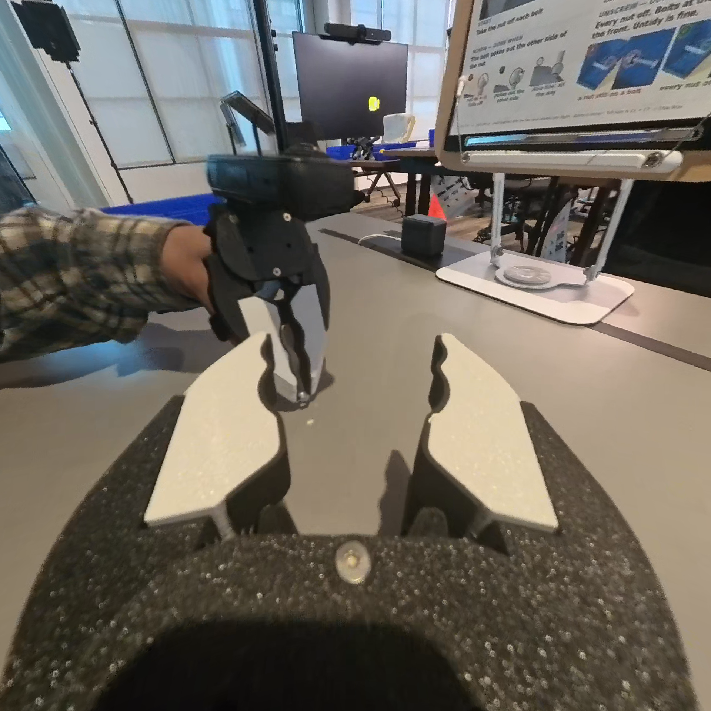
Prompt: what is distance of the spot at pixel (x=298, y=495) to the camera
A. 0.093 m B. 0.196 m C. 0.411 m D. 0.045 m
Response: B

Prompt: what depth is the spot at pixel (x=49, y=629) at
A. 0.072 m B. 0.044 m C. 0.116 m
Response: B

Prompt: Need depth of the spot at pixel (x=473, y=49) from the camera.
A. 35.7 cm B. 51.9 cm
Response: A

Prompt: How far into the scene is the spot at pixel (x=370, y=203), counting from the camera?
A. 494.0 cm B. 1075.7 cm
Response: A

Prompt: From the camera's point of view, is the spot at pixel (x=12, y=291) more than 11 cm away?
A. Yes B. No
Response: A

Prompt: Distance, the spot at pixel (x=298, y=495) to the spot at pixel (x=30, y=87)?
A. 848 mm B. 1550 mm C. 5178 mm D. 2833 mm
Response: C

